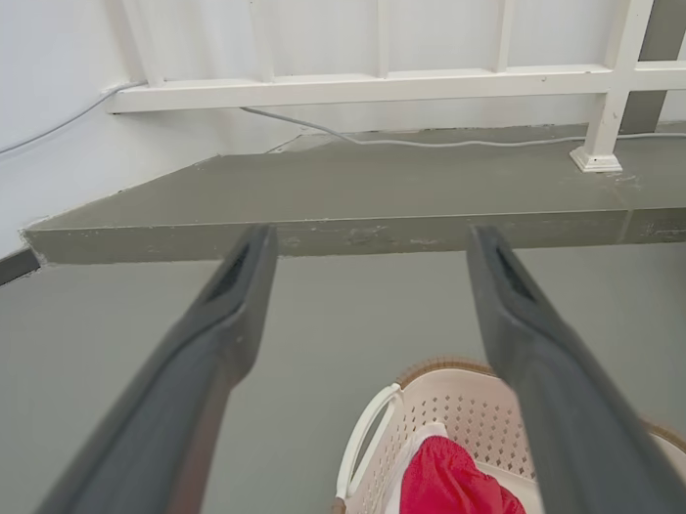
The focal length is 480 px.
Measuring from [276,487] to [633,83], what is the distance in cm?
80.3

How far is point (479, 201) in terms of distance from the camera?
80.3 cm

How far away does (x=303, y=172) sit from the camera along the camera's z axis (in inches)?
35.97

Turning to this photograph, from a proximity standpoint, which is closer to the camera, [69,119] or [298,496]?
[298,496]

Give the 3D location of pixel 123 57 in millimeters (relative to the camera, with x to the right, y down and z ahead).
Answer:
(-366, -334, 776)

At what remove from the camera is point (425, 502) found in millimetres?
426

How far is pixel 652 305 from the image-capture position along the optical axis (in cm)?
69.6

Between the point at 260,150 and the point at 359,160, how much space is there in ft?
0.743

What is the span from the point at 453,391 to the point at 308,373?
21.9 centimetres

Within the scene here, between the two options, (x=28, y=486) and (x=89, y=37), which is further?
(x=89, y=37)

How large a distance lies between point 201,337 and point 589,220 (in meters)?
0.817

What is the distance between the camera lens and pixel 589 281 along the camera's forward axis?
0.741 m

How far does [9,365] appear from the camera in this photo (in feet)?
2.282

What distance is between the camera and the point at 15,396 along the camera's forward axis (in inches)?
25.85

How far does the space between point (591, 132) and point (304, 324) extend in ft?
2.013

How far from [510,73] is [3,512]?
0.893m

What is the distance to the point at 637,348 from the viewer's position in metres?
0.642

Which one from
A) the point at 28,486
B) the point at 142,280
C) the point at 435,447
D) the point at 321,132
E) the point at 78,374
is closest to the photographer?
the point at 435,447

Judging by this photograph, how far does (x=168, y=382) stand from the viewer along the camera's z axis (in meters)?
0.072

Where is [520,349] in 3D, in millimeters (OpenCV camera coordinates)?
(29, 15, 79)

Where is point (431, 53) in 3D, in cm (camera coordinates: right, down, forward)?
(16.1, -37.4, 84.2)

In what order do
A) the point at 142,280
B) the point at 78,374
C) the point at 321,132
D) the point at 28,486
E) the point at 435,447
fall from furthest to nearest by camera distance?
1. the point at 321,132
2. the point at 142,280
3. the point at 78,374
4. the point at 28,486
5. the point at 435,447

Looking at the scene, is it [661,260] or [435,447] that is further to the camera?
[661,260]
